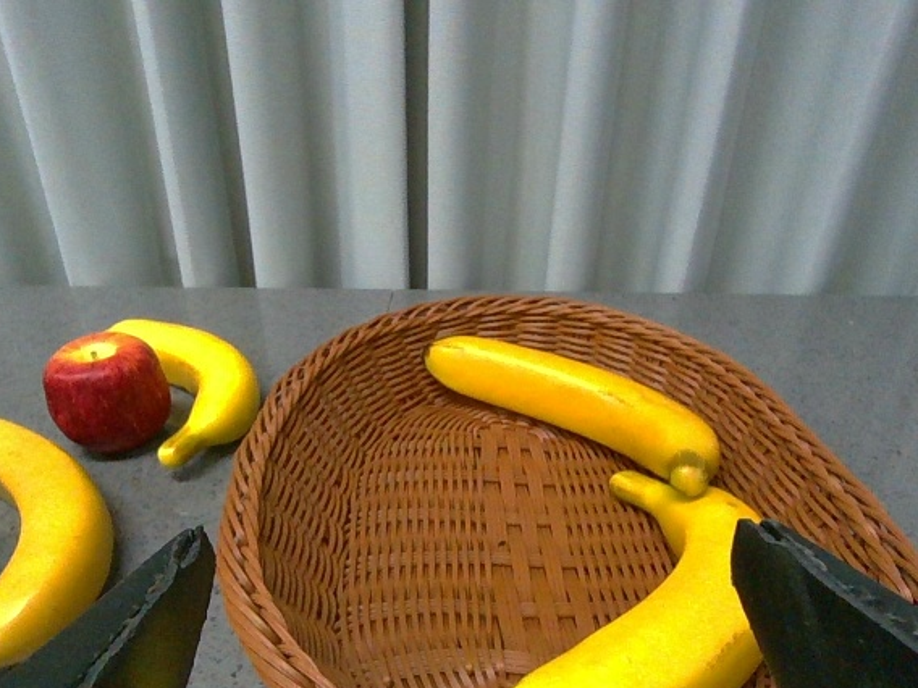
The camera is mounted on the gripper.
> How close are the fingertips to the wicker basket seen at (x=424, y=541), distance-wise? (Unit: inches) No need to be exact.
8 in
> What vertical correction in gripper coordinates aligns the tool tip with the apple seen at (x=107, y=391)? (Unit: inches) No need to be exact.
4 in down
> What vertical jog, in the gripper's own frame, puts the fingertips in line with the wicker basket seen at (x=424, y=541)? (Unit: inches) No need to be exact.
6 in down
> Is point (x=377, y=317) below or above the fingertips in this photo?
above
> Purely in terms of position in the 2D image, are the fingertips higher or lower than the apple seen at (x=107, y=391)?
lower
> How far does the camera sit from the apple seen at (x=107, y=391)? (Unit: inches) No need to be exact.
14 in
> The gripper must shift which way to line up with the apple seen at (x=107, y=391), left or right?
left
